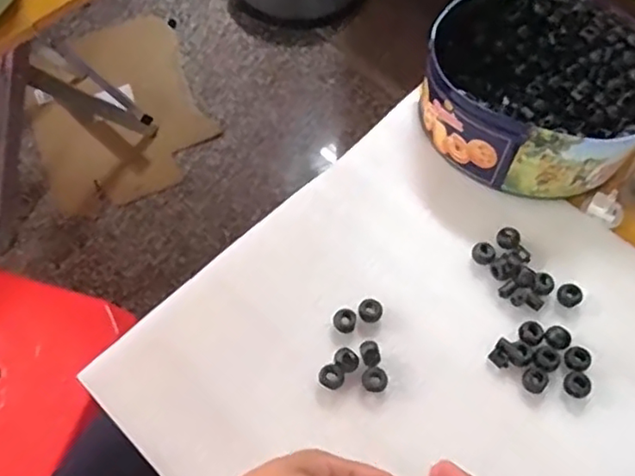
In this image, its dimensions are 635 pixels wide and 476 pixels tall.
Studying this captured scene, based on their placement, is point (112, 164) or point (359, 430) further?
point (112, 164)

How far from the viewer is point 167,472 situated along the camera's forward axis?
41.5cm

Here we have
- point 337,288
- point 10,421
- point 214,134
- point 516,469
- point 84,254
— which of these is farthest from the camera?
point 214,134

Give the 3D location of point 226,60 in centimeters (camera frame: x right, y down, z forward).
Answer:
(-20.2, -39.2, 135.6)

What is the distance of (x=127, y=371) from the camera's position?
1.385 ft

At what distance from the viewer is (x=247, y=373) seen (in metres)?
0.44

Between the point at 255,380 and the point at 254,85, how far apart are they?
3.152ft

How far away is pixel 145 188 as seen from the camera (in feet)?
3.80

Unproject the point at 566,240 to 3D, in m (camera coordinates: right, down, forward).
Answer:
(0.200, 0.002, 0.500)

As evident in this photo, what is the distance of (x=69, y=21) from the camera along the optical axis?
1.41m

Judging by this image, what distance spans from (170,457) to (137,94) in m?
1.03

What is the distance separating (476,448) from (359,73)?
1.02m

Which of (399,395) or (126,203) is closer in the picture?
(399,395)

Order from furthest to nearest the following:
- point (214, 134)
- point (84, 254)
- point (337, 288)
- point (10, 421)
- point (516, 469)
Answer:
point (214, 134) → point (84, 254) → point (10, 421) → point (337, 288) → point (516, 469)

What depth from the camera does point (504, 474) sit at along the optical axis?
0.41 m

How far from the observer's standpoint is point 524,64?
577 millimetres

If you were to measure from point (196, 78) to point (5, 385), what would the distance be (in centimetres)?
83.0

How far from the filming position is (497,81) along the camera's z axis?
577mm

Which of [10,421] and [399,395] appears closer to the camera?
[399,395]

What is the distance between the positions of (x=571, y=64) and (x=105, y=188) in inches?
33.75

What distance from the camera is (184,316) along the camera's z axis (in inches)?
17.34

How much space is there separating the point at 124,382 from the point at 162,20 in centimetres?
121.2

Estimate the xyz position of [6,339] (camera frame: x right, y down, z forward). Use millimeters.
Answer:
(-361, 118, 709)
